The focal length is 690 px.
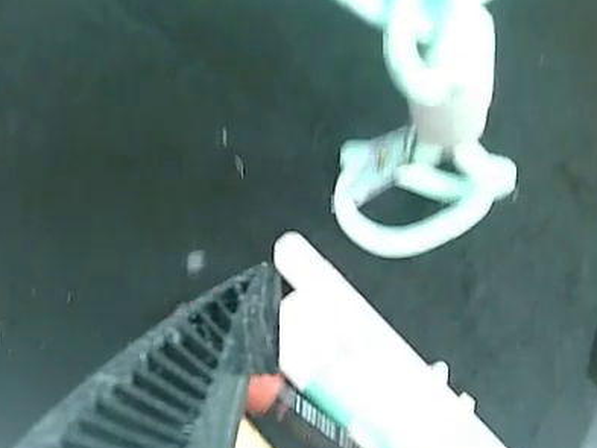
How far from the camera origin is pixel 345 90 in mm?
248

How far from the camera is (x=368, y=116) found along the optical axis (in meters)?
0.246

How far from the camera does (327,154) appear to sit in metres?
0.243

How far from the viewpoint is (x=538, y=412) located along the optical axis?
22.9cm

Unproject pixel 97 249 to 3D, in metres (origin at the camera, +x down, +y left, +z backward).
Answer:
(0.009, 0.068, -0.237)

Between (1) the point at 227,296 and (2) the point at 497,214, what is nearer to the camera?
(1) the point at 227,296

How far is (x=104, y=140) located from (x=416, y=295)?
0.123 m

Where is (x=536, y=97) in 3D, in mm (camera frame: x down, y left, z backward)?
(-46, -87, -249)

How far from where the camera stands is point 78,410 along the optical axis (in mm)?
92

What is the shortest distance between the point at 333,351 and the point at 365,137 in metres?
0.076

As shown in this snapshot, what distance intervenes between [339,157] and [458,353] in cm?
7.7

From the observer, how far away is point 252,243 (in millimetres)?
237

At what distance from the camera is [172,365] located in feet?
0.334

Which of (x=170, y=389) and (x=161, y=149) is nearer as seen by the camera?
(x=170, y=389)

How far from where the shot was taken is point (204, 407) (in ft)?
0.316

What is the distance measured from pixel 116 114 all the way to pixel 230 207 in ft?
0.180

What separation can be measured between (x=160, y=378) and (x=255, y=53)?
0.174 meters

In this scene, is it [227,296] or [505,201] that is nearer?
[227,296]

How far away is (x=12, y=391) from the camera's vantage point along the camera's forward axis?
23.0cm

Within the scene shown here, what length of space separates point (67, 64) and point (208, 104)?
0.056 m

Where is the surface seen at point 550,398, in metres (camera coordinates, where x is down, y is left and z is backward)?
(0.056, -0.082, -0.229)
